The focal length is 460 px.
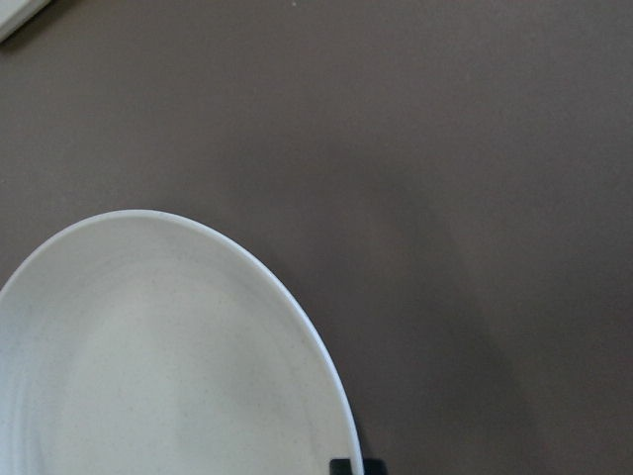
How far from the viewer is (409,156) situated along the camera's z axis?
18.5cm

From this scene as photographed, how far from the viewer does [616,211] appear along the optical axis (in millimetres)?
152

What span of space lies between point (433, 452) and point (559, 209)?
0.098m

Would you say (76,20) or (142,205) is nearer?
(142,205)

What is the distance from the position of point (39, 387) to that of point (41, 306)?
4.6 cm

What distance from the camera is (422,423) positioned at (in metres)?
0.169

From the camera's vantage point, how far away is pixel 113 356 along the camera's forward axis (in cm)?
23.0

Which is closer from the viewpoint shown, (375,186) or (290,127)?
(375,186)

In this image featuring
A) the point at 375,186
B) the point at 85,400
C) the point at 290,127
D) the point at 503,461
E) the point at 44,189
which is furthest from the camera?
the point at 44,189

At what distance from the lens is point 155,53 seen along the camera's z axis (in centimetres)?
25.3

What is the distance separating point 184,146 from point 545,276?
177 mm

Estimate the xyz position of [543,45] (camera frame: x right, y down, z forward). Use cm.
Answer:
(8.3, -7.1, 16.9)

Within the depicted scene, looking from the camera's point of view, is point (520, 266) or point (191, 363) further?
point (191, 363)

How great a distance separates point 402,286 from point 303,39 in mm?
123

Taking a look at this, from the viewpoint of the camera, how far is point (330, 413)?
0.170 m

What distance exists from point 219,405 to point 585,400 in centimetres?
14.3

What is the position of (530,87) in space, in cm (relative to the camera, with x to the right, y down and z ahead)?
(7.9, -5.5, 16.9)

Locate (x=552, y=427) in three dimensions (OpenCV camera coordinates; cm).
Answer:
(7.8, 6.4, 15.2)

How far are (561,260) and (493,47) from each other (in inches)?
3.34

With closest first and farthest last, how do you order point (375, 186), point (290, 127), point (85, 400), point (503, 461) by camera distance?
point (503, 461) → point (375, 186) → point (290, 127) → point (85, 400)

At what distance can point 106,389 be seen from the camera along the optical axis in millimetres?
231

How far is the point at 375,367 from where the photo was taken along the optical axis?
7.04 inches

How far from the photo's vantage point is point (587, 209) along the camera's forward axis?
15.6 cm
